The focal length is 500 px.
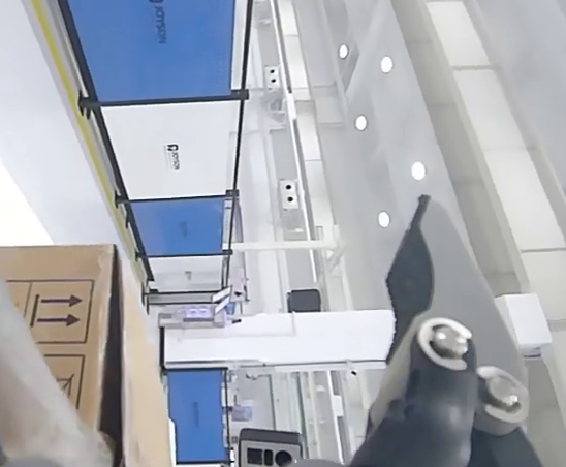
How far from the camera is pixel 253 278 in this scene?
29.432ft

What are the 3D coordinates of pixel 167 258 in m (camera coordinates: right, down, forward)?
(-1.397, 0.324, 6.053)

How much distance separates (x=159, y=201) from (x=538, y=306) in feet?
20.124

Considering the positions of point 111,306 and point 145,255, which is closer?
point 111,306

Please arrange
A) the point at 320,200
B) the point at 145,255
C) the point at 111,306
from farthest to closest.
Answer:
1. the point at 320,200
2. the point at 145,255
3. the point at 111,306

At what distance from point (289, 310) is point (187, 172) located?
17.054 ft

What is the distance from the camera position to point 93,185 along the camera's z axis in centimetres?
367.9

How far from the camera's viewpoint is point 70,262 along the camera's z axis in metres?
0.243

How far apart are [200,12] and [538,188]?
752.4 centimetres

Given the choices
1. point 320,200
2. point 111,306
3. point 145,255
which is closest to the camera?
point 111,306

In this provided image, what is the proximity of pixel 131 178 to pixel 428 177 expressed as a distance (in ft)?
21.393

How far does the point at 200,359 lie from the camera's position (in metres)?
8.268

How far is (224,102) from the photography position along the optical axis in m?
3.457

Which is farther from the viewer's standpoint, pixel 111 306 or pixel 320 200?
pixel 320 200

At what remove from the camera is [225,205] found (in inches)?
193.80

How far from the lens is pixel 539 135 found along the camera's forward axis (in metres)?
8.612

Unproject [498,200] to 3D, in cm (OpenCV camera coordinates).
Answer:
(335.1, -54.2, 860.5)

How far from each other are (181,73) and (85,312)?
313.8 cm

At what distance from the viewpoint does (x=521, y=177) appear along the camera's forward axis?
8725mm

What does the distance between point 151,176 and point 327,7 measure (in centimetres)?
630.5

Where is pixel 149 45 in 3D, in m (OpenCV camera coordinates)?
(-0.791, -1.145, 2.837)

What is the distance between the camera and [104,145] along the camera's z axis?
12.100 feet
